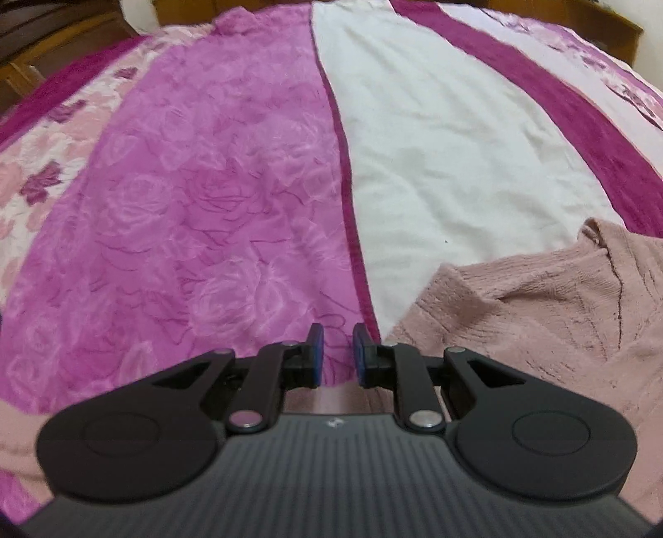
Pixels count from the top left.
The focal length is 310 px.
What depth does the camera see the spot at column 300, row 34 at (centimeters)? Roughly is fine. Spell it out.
Sixty centimetres.
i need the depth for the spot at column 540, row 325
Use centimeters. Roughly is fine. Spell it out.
Sixteen centimetres.
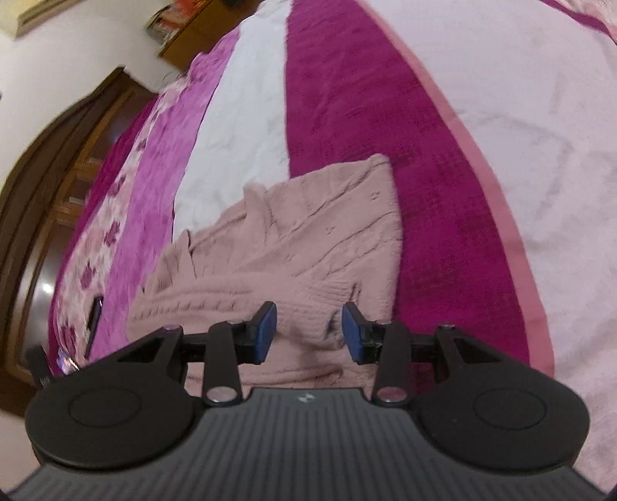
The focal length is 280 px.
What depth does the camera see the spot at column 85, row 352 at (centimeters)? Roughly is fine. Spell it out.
Fifty-eight centimetres.
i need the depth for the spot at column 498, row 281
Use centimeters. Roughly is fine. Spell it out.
Fourteen centimetres.
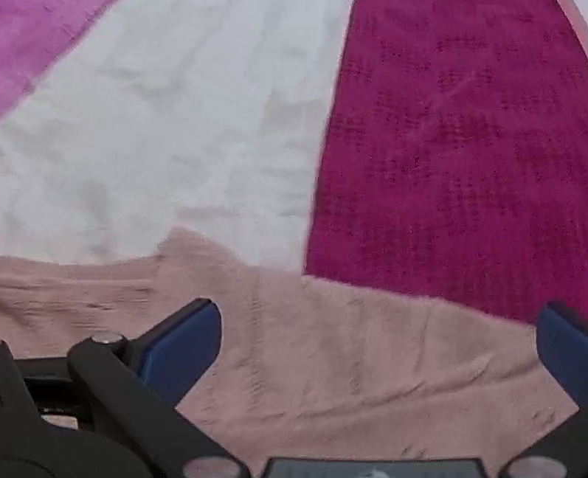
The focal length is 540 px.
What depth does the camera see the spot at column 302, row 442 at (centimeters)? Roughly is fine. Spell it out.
Twenty centimetres.
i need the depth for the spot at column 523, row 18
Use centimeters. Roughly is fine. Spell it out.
Thirty-nine centimetres.
